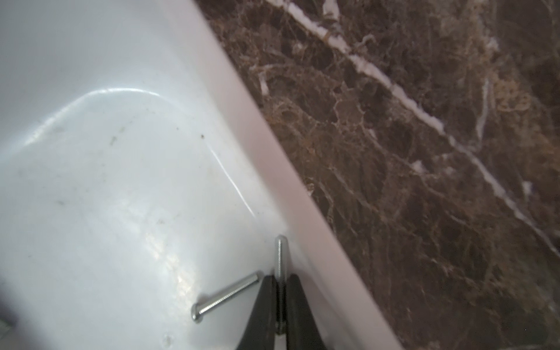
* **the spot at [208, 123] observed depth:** 95 millimeters
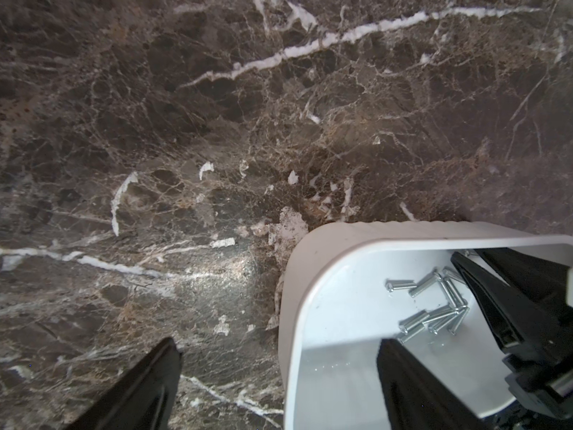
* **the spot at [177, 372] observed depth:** 92 millimeters
